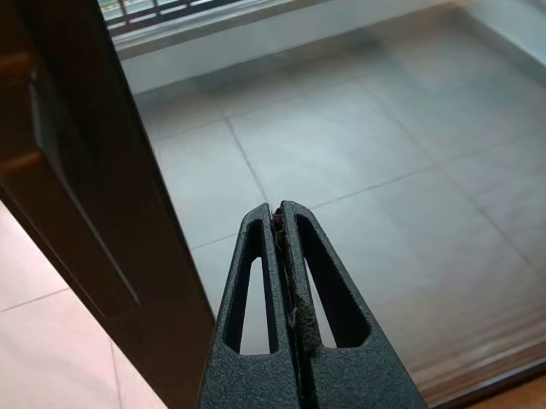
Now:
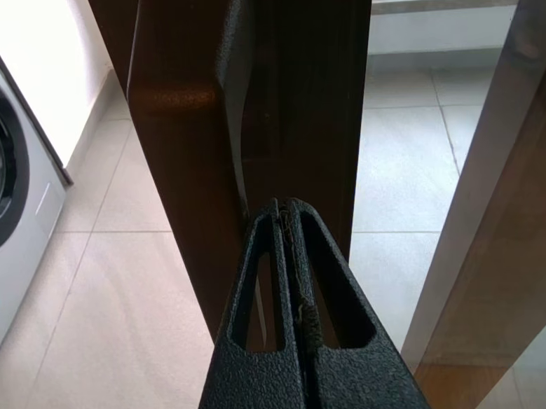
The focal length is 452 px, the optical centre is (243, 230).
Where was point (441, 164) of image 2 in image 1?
[237, 170]
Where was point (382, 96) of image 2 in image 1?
[176, 122]
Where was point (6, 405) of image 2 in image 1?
out of view
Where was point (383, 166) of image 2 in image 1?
[191, 185]
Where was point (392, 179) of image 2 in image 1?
[201, 194]
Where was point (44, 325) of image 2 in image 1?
out of view
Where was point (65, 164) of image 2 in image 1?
out of view
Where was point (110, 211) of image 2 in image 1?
out of view
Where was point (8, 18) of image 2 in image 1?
out of view
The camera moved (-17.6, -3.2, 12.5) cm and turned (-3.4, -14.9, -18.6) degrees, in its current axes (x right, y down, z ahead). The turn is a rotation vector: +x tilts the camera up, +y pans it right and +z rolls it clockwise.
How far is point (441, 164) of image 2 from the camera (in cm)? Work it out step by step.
In image 1: (237, 170)
Lens distortion: small
Corrected for the turn = (237, 170) rotated by (3.4, 14.9, 18.6) degrees = (381, 161)
Disparity in x = 381 − 441 = -60 px
Pixels from centre = 381 − 243 = 138 px
Depth = (focal length × move right − pixels from centre × move ahead) / disparity = (452 × (-17.6) − 138 × 12.5) / (-60) = (-7955.2 − 1725) / (-60) = -9680.2 / (-60) = 161.3 cm
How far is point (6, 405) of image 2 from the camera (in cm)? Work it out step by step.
In image 1: out of view, so can't triangulate
Depth by eye ≈ 118.9 cm
